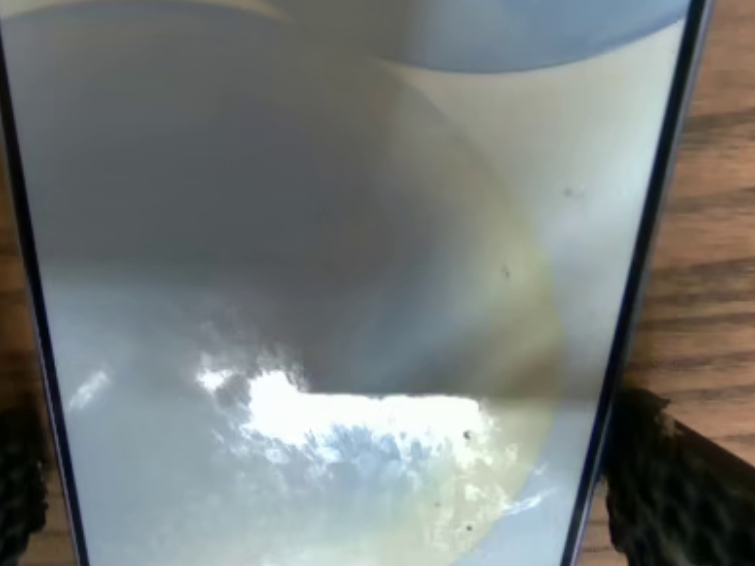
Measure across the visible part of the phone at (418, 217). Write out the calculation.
Physical size ≈ 7.7 cm
Endpoints: (16, 217), (654, 217)
Size in the image = 654 − 16 = 638 px
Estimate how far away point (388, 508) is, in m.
0.092
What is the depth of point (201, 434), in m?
0.087
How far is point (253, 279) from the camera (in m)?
0.078
